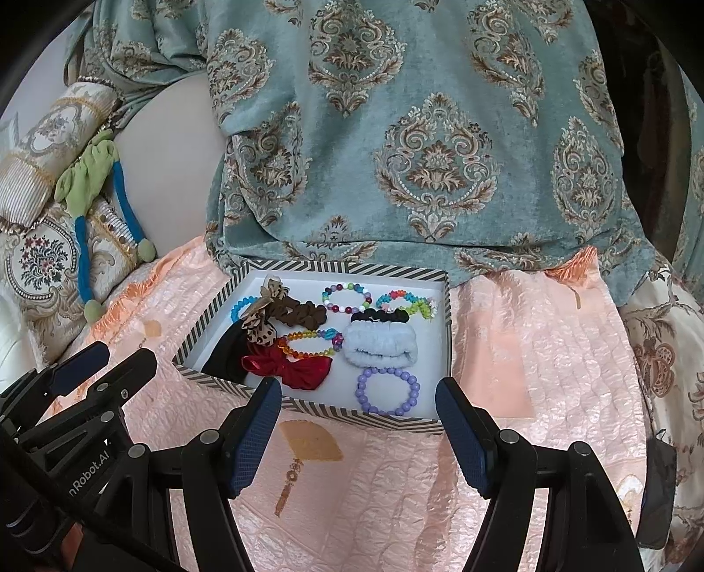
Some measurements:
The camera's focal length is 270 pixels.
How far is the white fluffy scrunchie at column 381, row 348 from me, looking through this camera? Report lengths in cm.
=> 28.5 cm
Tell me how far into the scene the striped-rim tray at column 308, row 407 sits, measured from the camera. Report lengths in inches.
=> 9.8 in
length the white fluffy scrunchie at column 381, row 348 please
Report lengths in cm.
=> 8.0 cm
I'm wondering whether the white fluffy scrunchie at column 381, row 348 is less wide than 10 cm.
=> yes
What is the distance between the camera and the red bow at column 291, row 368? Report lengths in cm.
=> 29.0 cm
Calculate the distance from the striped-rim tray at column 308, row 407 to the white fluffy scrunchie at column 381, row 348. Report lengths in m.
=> 0.098 m
